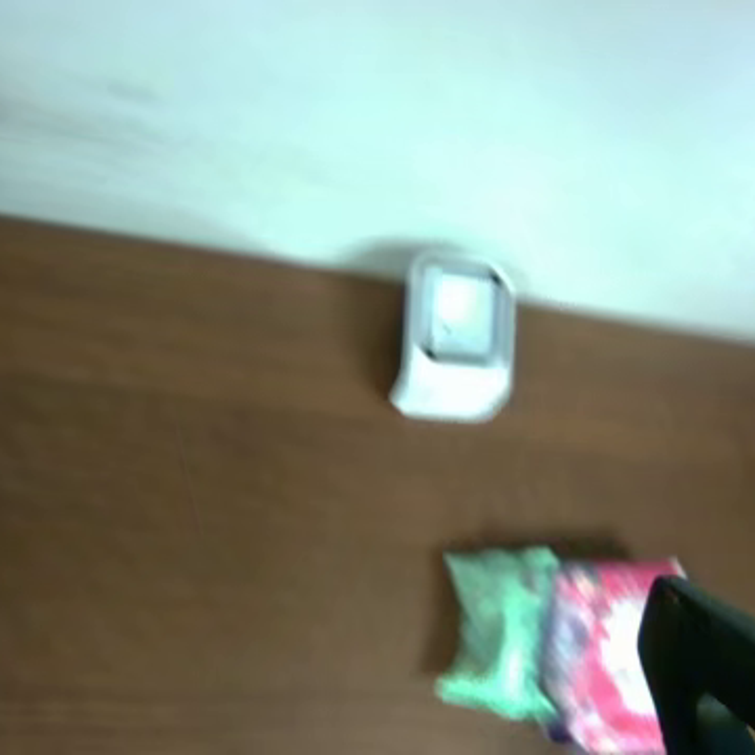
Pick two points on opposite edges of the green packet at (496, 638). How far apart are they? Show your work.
Actual span ≈ 12.1 cm
Edges: (495, 713), (498, 549)
Apparent span = sqrt((498 - 495)^2 + (713 - 549)^2) = 164 px
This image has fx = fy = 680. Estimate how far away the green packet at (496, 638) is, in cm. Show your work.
Distance from the camera = focal length * actual span / apparent span = 680 * 12.1 / 164 = 50.2 cm
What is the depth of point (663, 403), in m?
0.682
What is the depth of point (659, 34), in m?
0.424
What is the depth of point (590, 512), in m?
0.617
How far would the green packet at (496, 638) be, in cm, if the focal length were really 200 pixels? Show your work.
Distance from the camera = focal length * actual span / apparent span = 200 * 12.1 / 164 = 14.8 cm
